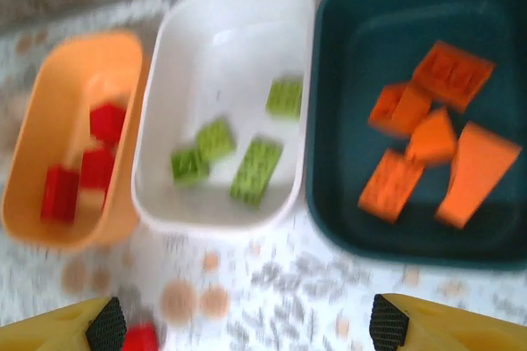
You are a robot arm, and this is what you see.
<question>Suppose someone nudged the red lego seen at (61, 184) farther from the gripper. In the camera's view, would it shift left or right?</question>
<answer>Left.</answer>
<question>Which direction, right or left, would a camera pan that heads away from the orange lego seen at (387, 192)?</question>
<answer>Left.</answer>
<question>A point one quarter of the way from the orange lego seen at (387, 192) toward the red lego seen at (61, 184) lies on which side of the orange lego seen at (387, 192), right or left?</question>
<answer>Left.</answer>
